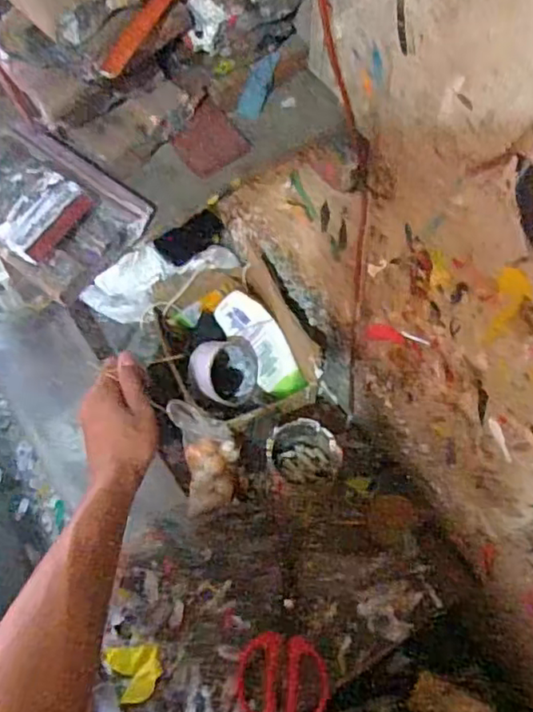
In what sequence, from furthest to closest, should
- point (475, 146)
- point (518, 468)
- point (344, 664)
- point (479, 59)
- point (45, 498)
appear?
1. point (45, 498)
2. point (344, 664)
3. point (518, 468)
4. point (475, 146)
5. point (479, 59)

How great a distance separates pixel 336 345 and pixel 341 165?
296mm

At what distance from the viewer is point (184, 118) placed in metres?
0.492

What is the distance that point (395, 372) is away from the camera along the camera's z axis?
660 millimetres

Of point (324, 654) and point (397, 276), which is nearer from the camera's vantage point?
point (397, 276)

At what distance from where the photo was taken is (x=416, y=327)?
57.7cm

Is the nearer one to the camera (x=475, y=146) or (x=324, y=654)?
(x=475, y=146)

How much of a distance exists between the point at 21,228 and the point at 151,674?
0.476 m

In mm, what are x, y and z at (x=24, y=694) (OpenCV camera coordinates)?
(-137, 191, 348)

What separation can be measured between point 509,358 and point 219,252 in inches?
21.00

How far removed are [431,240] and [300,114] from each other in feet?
0.500

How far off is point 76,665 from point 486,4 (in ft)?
1.511

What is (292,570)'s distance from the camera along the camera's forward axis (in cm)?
71.7

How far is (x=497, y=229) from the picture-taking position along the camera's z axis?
0.421 m

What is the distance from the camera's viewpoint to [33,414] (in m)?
0.814

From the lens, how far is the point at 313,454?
752mm

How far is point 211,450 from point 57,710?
388 mm

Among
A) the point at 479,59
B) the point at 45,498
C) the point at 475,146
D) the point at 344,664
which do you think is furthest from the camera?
the point at 45,498

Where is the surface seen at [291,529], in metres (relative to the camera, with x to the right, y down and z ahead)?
(0.029, 0.207, 0.735)

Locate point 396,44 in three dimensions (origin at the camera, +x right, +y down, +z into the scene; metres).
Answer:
(0.089, -0.213, 0.419)

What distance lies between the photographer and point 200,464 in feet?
2.399

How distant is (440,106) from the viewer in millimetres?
412

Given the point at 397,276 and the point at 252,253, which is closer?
the point at 397,276
